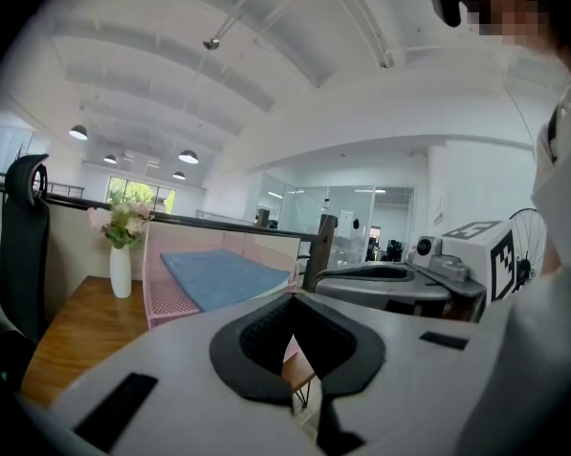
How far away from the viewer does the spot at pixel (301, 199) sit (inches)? The estimated depth of the spot at pixel (301, 199) from the camera is 174.4 in.
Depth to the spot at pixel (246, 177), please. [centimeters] The spot at pixel (246, 177) has a depth from the camera of 359.5 cm.
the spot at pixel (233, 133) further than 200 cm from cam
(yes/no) yes
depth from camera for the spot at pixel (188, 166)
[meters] The camera sees the spot at pixel (188, 166) at a depth of 5.095 m.
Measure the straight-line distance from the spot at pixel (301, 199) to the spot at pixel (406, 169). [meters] From the spot at pixel (301, 199) to the spot at pixel (406, 169) it is 2.931 m.
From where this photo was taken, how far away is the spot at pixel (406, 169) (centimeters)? The depth of the spot at pixel (406, 169) is 236.9 cm.
